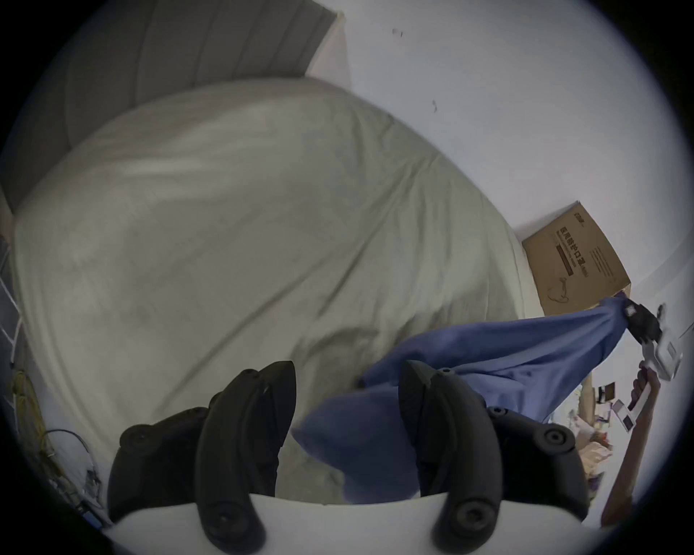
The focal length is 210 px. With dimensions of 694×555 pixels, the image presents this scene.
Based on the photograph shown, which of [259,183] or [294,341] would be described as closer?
[294,341]

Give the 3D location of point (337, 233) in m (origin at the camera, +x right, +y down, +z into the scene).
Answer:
(-0.010, -0.048, 0.217)

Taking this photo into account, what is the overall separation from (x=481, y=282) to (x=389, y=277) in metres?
0.243

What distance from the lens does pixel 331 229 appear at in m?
0.217

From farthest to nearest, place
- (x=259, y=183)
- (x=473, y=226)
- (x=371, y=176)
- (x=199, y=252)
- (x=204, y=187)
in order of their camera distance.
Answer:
(x=473, y=226) > (x=371, y=176) > (x=259, y=183) > (x=204, y=187) > (x=199, y=252)

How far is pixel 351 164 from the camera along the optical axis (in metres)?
0.303

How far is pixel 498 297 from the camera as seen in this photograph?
0.364 meters

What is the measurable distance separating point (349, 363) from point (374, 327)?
4.2cm

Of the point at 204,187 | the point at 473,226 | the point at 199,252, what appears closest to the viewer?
the point at 199,252

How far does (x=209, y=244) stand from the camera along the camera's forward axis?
0.481 feet

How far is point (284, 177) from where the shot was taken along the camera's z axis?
0.724ft

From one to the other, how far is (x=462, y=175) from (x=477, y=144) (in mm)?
187

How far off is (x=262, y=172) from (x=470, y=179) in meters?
1.020

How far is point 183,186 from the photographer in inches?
6.03

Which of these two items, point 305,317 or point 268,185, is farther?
point 268,185

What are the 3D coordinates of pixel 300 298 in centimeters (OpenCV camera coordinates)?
(-3.8, 1.7, 16.5)

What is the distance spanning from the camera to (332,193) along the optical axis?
246mm

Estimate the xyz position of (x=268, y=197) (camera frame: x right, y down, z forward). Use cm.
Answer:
(-8.3, -8.5, 19.6)

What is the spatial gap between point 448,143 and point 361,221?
87.9 cm

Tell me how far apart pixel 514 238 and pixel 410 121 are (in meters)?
0.769

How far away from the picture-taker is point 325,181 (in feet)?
0.825

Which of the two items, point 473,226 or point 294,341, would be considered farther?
point 473,226

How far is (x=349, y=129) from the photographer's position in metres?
0.385
